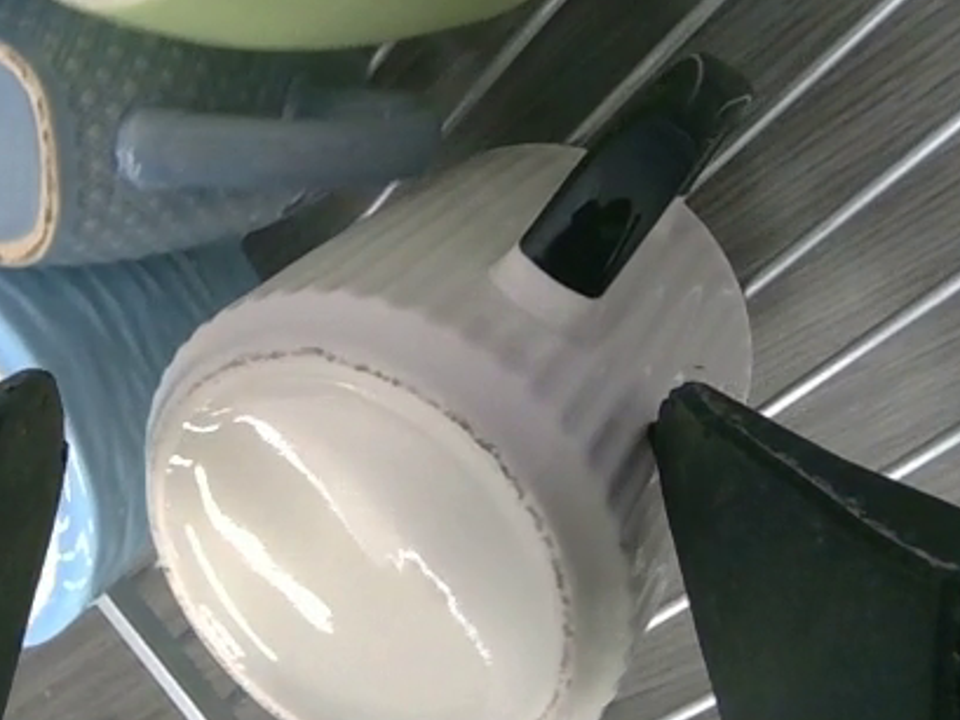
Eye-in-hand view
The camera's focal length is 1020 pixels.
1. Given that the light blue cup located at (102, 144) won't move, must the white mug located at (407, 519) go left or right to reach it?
left
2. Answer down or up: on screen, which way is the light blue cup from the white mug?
up
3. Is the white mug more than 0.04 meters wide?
Yes.
